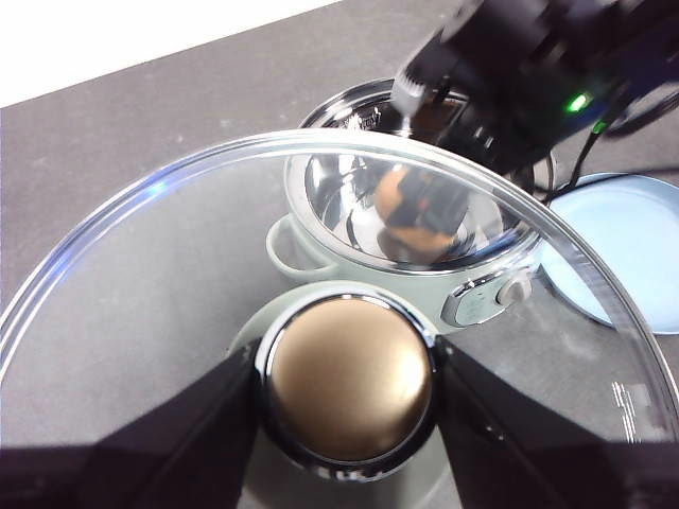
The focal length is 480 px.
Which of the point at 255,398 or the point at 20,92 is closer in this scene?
the point at 255,398

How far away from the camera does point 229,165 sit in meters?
0.17

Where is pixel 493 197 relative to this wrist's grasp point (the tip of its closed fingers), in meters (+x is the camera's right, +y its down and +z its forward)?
(0.055, -0.048, 0.047)

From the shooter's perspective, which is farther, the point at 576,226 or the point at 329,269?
the point at 576,226

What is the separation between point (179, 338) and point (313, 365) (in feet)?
1.42

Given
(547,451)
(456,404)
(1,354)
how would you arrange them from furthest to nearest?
1. (1,354)
2. (456,404)
3. (547,451)

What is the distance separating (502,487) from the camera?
0.274 ft

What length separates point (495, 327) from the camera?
0.48 metres

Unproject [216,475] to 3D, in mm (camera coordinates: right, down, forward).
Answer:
(-25, 42, 92)

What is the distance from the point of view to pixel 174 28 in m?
0.76

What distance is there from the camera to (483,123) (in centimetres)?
32.0

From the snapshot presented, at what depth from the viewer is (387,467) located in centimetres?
10.0

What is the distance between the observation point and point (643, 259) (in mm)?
508

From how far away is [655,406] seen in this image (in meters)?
0.14

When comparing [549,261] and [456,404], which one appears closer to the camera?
[456,404]

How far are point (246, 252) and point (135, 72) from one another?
1.370 feet

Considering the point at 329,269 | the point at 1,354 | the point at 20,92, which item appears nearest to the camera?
the point at 1,354

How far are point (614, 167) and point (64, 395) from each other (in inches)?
25.91

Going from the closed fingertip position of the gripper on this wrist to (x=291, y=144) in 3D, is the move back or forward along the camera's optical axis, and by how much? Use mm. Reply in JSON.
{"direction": "forward", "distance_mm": 43}

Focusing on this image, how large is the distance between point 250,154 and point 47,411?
17.01 inches

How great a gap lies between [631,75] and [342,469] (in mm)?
280

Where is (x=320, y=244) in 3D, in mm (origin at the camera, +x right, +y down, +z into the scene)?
(-22, -9, 397)

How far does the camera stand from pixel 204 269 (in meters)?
0.55

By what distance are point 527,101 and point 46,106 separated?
731mm

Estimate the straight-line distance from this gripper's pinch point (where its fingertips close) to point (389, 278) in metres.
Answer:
0.25

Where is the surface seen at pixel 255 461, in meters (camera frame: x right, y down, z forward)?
(-0.022, 0.049, 0.114)

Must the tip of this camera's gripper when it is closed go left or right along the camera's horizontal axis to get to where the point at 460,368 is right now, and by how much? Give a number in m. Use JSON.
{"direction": "right", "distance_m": 0.025}
